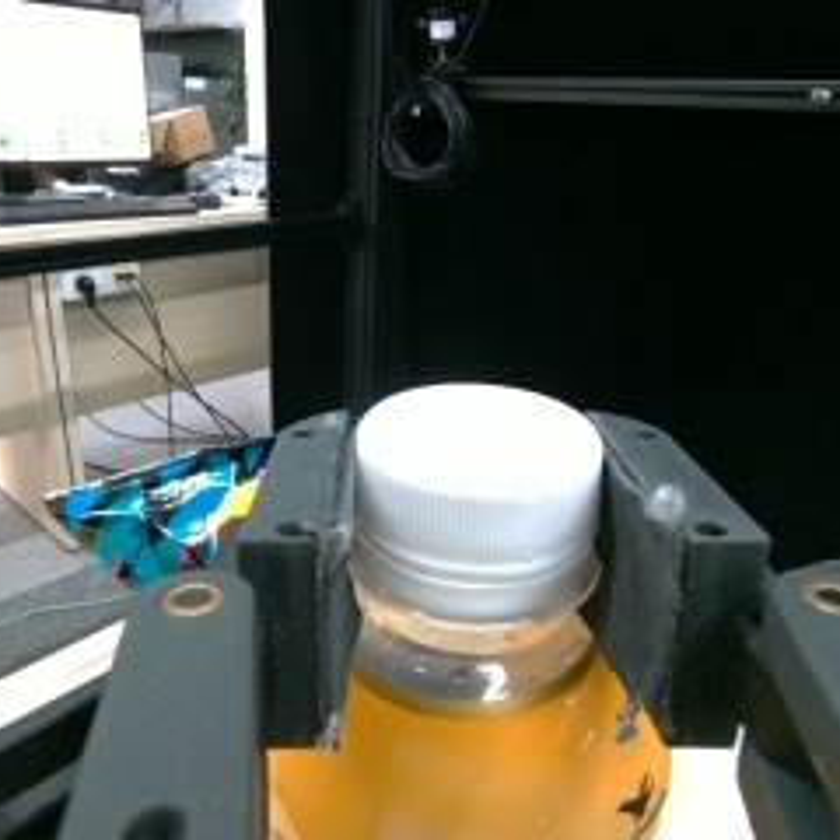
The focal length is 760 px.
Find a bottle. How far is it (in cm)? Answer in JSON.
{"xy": [495, 747], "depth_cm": 8.0}
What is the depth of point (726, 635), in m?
0.074
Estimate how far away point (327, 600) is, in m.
0.074
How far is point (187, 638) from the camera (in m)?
0.062
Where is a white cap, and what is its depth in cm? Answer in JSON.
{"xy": [474, 453], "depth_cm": 8.6}
